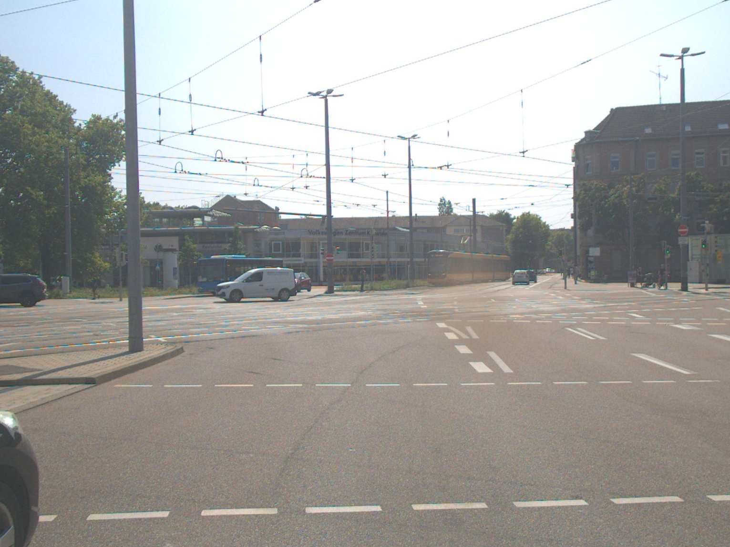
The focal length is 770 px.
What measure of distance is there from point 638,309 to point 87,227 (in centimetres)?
5694

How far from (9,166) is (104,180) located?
8.07 meters

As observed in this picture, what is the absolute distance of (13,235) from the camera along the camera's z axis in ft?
212

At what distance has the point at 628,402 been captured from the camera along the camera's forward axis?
9.38m

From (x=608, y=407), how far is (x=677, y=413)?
762 mm

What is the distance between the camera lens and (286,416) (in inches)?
330

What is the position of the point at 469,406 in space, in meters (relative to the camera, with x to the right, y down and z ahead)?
(1.26, 1.53, 9.21)

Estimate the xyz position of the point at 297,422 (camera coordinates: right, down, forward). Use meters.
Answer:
(-0.69, 1.46, 7.92)

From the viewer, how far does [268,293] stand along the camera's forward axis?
43235 mm

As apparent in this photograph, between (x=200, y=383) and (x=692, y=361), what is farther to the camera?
(x=692, y=361)

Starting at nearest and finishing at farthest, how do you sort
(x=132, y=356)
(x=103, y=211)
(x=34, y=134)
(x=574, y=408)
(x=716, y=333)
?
(x=574, y=408)
(x=132, y=356)
(x=716, y=333)
(x=34, y=134)
(x=103, y=211)

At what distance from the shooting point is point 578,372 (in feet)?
40.6

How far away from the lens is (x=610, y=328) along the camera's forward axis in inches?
817

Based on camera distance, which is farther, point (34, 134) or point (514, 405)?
point (34, 134)

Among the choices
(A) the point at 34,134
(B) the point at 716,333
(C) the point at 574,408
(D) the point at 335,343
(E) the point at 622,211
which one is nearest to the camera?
(C) the point at 574,408

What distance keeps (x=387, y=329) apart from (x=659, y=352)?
7222 millimetres

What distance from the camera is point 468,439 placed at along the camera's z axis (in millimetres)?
7263

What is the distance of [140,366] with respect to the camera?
12326 millimetres

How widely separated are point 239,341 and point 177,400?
25.6 feet

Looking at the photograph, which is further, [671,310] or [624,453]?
[671,310]

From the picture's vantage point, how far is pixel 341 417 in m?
8.34

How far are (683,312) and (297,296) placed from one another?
2279cm

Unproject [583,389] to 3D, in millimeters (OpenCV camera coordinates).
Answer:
(3028, 1529, 10590)
